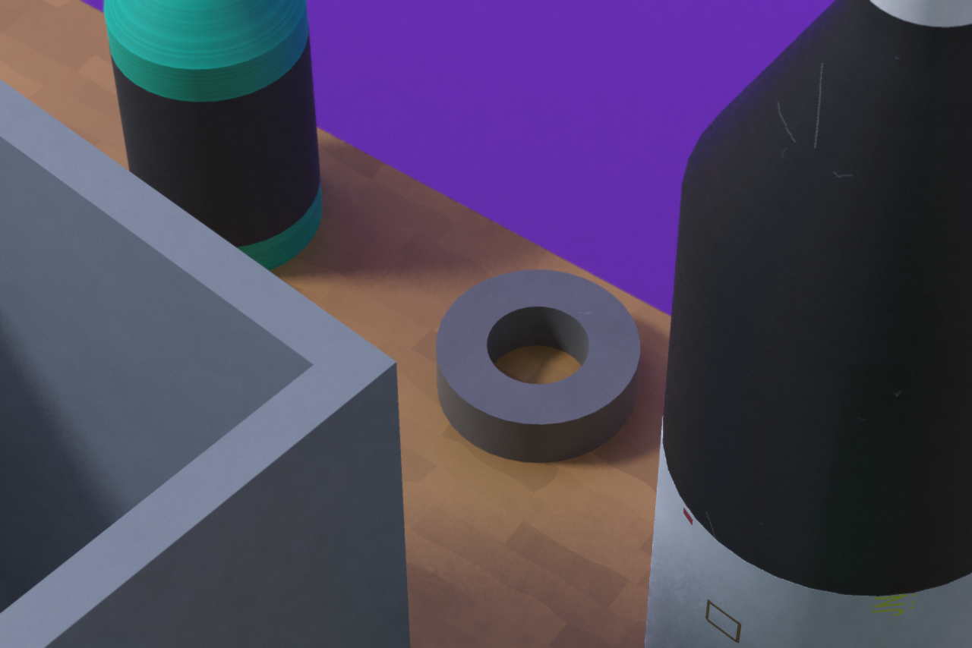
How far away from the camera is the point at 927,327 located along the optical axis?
47.4cm

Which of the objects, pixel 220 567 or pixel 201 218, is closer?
pixel 220 567

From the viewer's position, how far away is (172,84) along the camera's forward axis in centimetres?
74.3

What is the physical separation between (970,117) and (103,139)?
45.1 centimetres

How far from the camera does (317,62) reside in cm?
131.8

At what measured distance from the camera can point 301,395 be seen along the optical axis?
49.0 cm

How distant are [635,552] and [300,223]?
0.537 ft

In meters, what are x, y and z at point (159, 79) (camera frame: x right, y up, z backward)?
(-0.099, 0.074, -0.743)

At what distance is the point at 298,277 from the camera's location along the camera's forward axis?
0.808 metres

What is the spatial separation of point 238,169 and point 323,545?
278 mm

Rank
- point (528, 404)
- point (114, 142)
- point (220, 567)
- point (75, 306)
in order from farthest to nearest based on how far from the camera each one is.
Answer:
point (114, 142) > point (528, 404) > point (75, 306) > point (220, 567)

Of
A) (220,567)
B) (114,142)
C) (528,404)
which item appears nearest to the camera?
(220,567)

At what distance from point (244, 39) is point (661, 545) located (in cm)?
23.9

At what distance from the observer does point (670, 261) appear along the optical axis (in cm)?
123.5

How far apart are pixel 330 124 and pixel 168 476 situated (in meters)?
0.776

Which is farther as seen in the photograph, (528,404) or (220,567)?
(528,404)

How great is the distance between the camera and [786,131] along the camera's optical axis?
477 millimetres

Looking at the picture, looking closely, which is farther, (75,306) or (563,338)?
(563,338)

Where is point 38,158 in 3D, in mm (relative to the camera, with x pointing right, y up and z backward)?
(-98, 36, -534)

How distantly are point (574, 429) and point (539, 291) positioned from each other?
5.3cm

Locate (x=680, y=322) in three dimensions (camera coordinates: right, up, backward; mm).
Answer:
(41, 0, -521)

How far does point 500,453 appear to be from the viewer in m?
0.757

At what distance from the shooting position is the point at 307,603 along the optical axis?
0.521 meters
